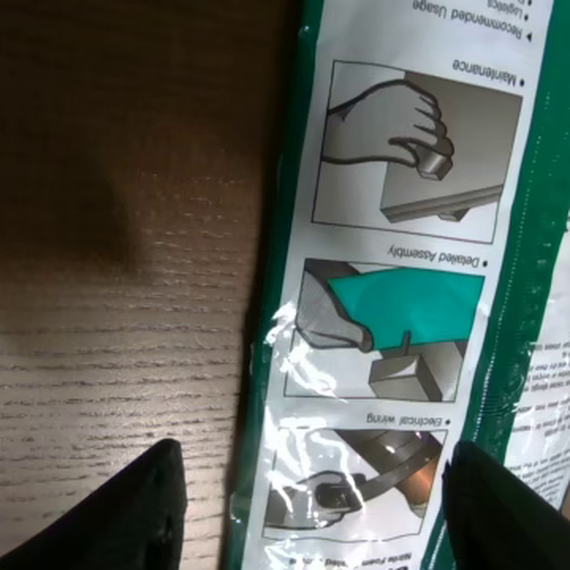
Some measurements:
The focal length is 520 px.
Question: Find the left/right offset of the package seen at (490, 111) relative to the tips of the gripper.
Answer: Right by 46 millimetres

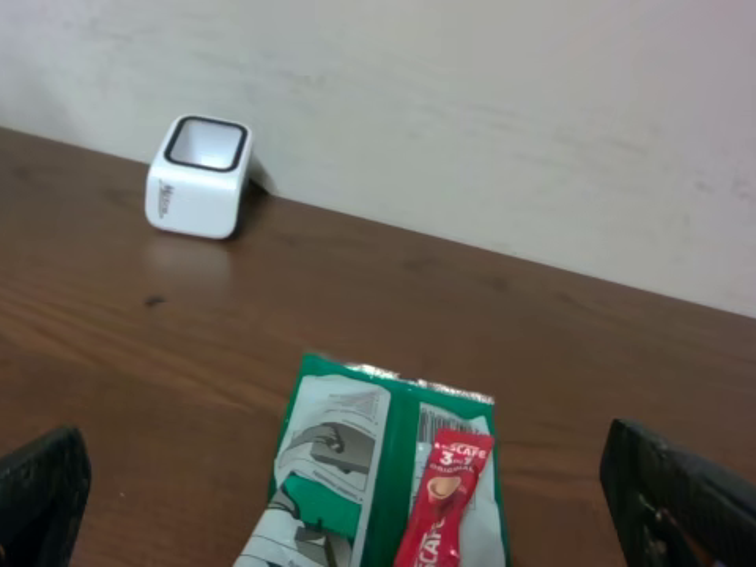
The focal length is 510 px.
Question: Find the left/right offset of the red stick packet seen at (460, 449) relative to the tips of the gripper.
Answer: Right by 71 millimetres

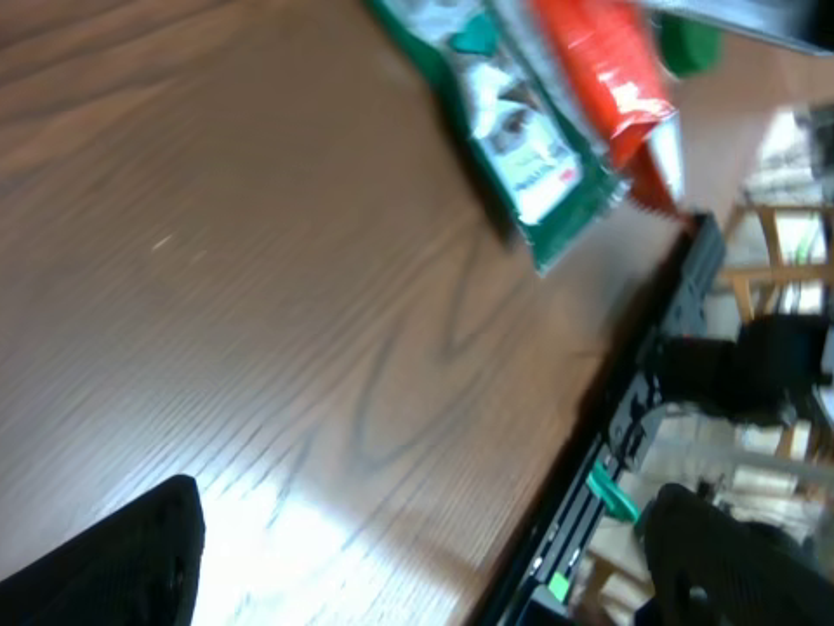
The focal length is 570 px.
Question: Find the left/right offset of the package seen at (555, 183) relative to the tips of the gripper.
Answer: Right by 85 millimetres

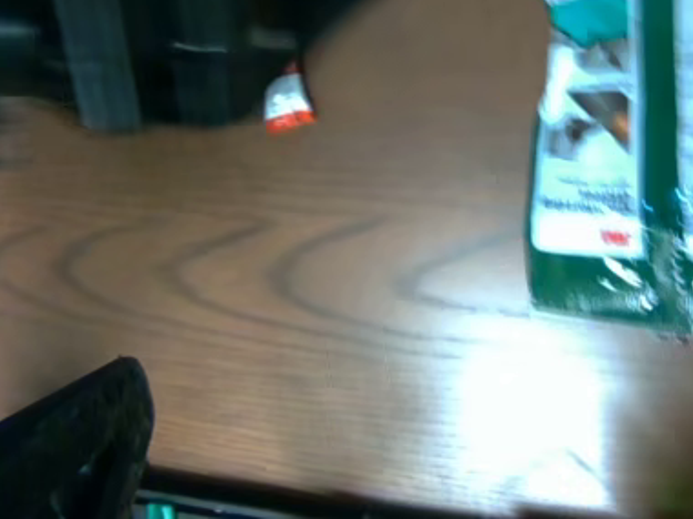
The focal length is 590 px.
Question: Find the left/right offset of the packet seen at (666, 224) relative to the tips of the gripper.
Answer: Right by 113 millimetres

